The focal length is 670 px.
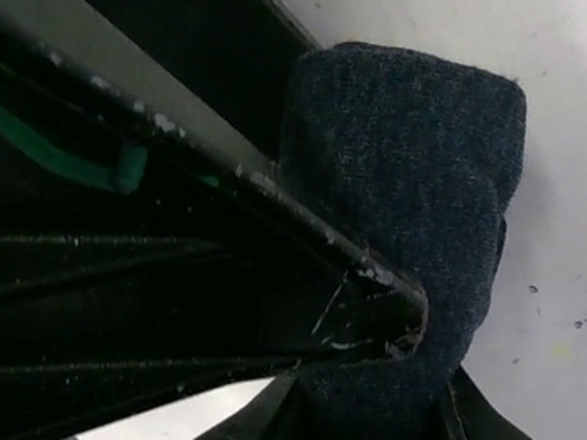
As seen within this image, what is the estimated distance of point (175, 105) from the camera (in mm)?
70

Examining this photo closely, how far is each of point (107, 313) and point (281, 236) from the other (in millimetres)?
24

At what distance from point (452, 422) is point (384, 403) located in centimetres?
1.4

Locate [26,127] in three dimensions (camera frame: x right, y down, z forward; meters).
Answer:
(-0.025, -0.008, 0.068)

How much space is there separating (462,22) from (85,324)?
0.106 m

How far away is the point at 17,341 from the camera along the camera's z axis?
0.087m

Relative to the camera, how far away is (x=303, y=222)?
0.264ft

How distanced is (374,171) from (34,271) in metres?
0.050

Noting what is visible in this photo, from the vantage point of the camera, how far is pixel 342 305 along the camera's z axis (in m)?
0.090

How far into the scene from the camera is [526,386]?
0.559 feet

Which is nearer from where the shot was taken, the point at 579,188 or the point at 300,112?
the point at 300,112

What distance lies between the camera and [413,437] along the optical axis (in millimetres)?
109

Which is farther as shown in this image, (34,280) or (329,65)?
(329,65)

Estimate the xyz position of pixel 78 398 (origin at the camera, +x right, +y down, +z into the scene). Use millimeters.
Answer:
(-27, 23, 88)

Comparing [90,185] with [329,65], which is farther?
[329,65]

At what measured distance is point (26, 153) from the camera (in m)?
0.070

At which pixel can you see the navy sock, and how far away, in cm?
(405, 168), 10.3 cm

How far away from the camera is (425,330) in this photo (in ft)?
0.346
